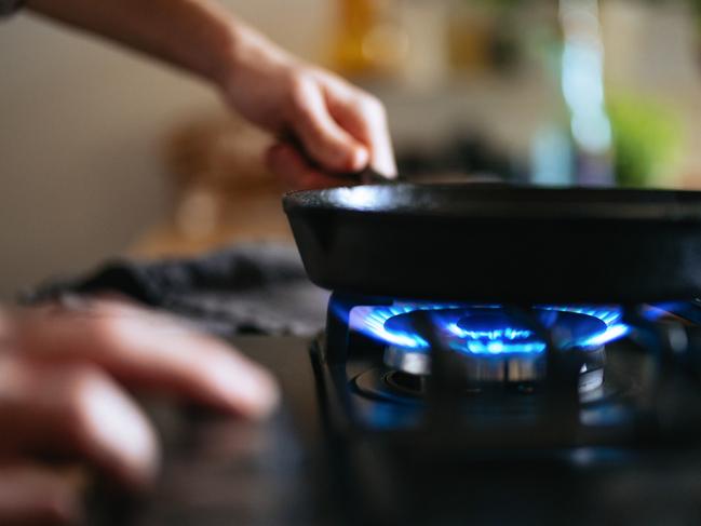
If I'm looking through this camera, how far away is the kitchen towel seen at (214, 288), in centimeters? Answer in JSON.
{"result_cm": 114.7}

